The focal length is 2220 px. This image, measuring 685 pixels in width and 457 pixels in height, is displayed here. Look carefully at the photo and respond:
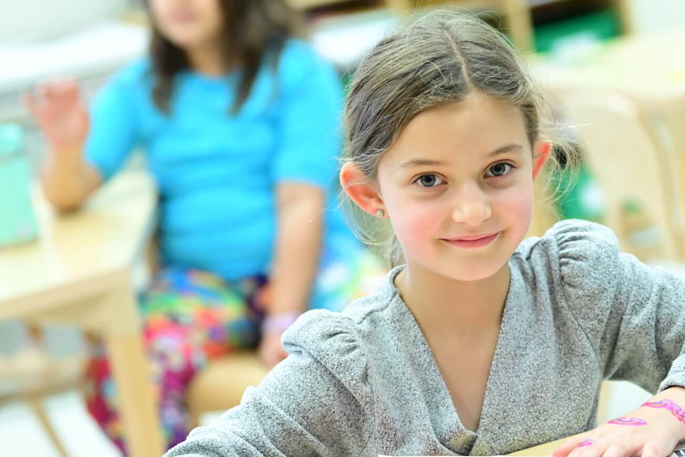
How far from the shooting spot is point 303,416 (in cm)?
211

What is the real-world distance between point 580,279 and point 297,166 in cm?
216

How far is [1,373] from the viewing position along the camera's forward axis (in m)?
4.94

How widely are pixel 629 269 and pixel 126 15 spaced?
213 inches

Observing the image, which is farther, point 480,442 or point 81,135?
point 81,135

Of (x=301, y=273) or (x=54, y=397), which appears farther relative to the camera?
(x=54, y=397)

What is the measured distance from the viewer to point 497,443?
2.22 metres

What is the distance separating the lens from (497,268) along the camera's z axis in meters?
2.14

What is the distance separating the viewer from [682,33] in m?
6.00

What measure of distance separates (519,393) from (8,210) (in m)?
1.84

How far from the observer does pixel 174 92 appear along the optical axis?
4635 mm

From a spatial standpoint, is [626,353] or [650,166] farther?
[650,166]

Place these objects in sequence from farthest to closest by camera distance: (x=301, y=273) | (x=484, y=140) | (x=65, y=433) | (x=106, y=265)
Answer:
(x=65, y=433), (x=301, y=273), (x=106, y=265), (x=484, y=140)

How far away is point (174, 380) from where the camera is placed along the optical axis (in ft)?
13.7

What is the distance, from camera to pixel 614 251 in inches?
92.7

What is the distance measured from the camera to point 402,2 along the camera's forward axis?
7.57 m

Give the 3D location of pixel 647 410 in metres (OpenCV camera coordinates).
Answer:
(0.28, 0.17, 2.03)

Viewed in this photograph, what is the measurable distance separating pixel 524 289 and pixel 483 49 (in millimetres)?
280

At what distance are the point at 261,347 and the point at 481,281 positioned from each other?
2.09 meters

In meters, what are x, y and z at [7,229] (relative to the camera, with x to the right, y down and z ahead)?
(-0.59, 0.00, 3.94)

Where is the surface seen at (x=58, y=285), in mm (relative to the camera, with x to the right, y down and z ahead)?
(-444, 89, 3485)

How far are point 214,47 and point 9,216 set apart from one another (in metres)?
0.89

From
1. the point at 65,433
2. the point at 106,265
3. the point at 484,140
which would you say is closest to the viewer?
the point at 484,140
